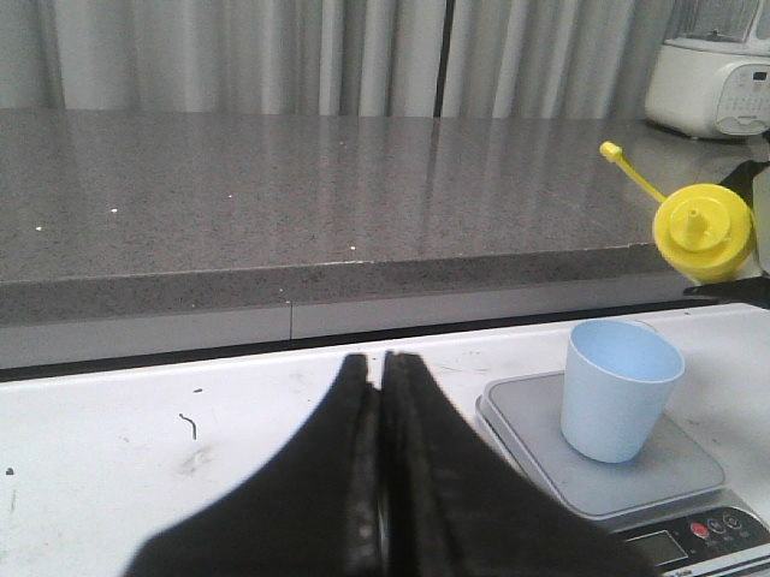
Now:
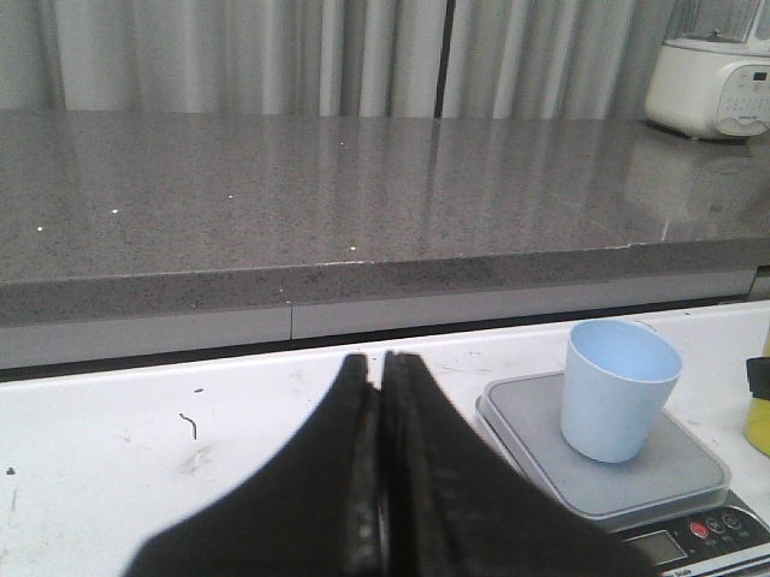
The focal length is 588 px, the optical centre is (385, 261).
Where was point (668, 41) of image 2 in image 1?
[668, 40]
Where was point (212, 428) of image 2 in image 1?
[212, 428]
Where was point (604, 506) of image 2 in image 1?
[604, 506]
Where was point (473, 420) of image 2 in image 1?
[473, 420]
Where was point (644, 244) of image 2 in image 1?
[644, 244]
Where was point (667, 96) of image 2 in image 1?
[667, 96]
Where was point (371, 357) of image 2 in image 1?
[371, 357]
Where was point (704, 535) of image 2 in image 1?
[704, 535]
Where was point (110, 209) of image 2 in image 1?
[109, 209]
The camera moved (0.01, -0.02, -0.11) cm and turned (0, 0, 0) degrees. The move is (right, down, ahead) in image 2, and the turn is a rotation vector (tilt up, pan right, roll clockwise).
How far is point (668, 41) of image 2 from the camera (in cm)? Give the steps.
Match in image 1: (668, 40)
Lens distortion: small
Corrected for the turn = (668, 40) rotated by (0, 0, 0) degrees = (668, 40)
Parallax in y = 40 − 41 = -1 px, too small to triangulate
Depth by eye ≈ 123.0 cm
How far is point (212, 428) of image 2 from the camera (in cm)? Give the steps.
Match in image 1: (212, 428)
Lens distortion: small
Corrected for the turn = (212, 428) rotated by (0, 0, 0) degrees = (212, 428)
Parallax in x = 212 − 212 = 0 px, too small to triangulate
Depth by eye ≈ 48.9 cm
